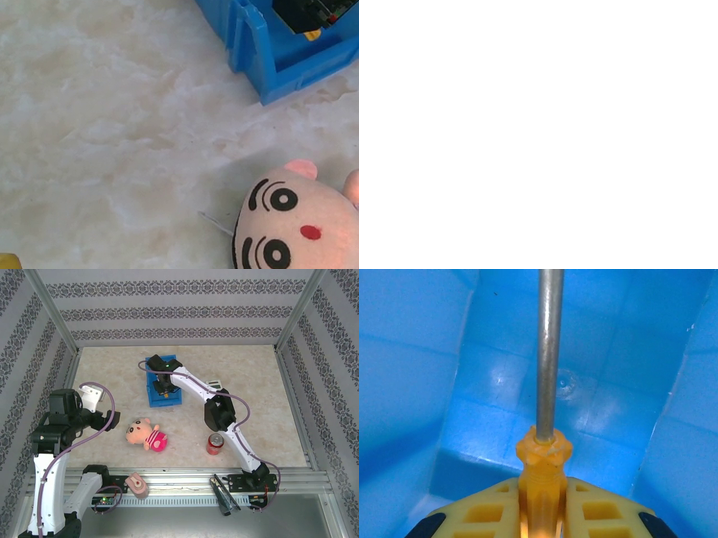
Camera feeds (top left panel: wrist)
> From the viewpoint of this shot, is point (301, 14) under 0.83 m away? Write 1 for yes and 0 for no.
1
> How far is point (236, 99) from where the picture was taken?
About 42.1 cm from the camera.
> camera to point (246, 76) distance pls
43.1 cm, roughly.
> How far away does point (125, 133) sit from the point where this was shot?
41.4 cm.
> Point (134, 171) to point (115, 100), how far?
About 8.7 cm.
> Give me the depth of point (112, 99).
Roughly 43.1 cm.
